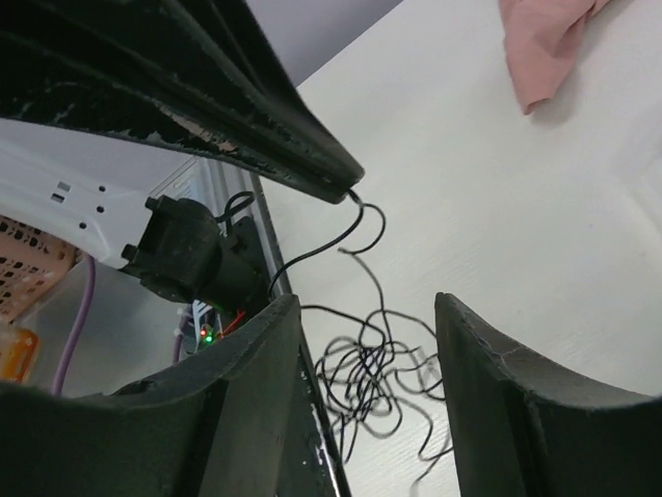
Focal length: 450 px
Between pixel (x=234, y=447) and pixel (x=650, y=335), the greater distance from the camera belongs to pixel (x=650, y=335).
From the lens, pixel (x=120, y=285) is about 69.0 cm away.
Pixel (x=422, y=96) has a depth from the camera of 50.0 cm.
Measured from the camera, the closer of pixel (x=559, y=409) and pixel (x=418, y=165) is pixel (x=559, y=409).
From where the picture was taken, pixel (x=311, y=278) is about 47.7 cm away.
